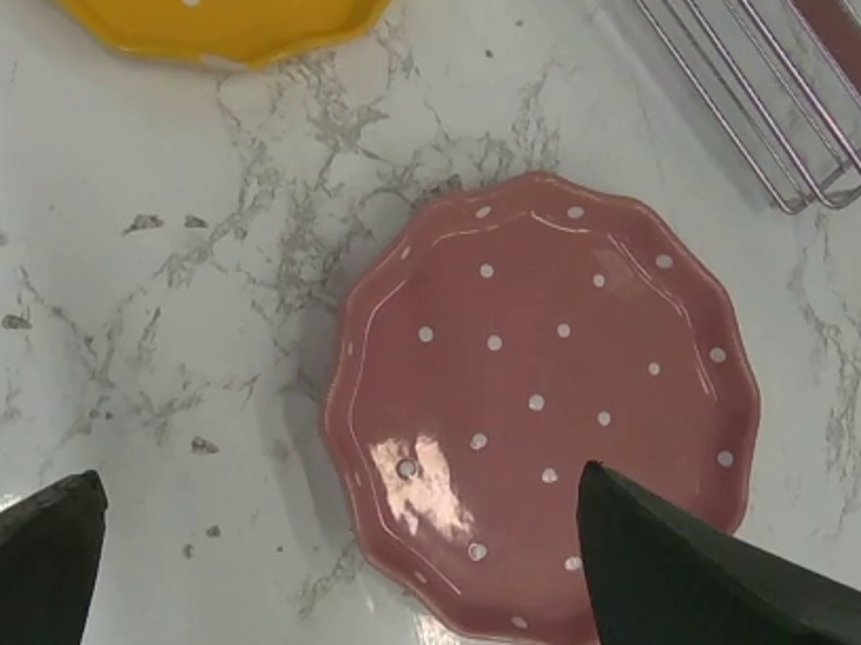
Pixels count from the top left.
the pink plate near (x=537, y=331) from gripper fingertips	22.5 cm
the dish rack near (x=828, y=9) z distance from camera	28.2 cm
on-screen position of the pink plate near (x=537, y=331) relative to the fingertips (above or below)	above
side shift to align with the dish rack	right by 16.9 cm
